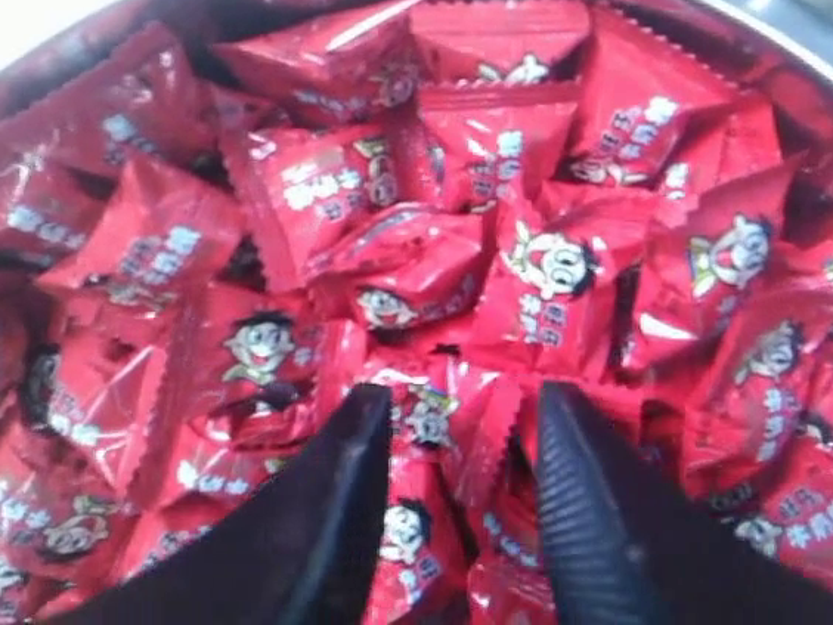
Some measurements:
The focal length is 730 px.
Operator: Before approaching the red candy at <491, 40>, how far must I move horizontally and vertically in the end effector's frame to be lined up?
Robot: Right 0.4 centimetres; up 6.0 centimetres
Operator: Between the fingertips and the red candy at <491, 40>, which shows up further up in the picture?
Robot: The red candy at <491, 40>
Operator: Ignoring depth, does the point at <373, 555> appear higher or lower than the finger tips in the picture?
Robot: Lower
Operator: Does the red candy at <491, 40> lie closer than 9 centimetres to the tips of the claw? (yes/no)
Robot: Yes
